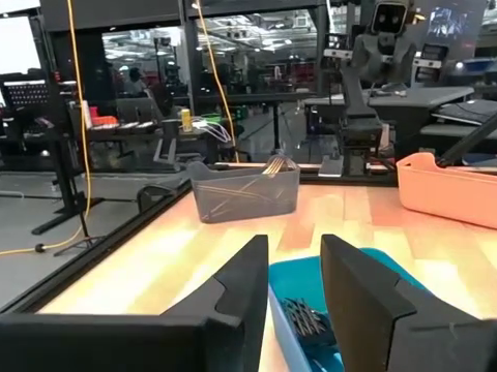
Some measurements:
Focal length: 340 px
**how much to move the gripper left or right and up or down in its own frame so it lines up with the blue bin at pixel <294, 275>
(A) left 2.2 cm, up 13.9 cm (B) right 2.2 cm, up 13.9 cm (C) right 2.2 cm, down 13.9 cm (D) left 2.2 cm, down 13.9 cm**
C

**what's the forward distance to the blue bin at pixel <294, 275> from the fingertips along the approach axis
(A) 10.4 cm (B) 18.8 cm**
B

